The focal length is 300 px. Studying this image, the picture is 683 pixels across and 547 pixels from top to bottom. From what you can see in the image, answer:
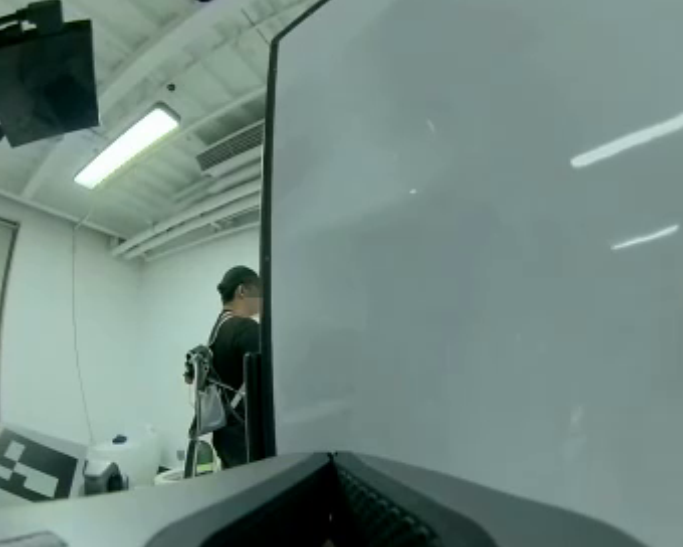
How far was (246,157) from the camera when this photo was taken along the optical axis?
2.074 m

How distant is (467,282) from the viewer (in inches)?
8.87

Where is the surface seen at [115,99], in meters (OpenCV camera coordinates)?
(-1.314, -1.064, 1.434)

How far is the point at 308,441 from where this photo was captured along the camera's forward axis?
28.1 centimetres

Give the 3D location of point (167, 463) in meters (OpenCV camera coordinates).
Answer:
(-1.945, 2.082, 2.695)

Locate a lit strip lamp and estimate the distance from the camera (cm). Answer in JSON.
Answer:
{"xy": [133, 145], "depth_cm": 169.1}

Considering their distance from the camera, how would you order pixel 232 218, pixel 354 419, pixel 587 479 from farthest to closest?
1. pixel 232 218
2. pixel 354 419
3. pixel 587 479

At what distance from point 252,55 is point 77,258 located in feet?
9.264

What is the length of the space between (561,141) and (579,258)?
0.301 feet

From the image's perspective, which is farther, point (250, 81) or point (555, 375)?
point (250, 81)

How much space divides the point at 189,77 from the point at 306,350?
2.040 metres

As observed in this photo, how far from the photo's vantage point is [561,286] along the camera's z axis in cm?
18.4

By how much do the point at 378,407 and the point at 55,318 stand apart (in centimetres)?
367.1

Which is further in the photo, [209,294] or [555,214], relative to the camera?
[209,294]

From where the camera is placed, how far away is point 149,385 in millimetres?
2999

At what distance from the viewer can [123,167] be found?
213.4cm

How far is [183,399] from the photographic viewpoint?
2768mm

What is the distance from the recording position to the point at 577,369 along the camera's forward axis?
16.7 cm
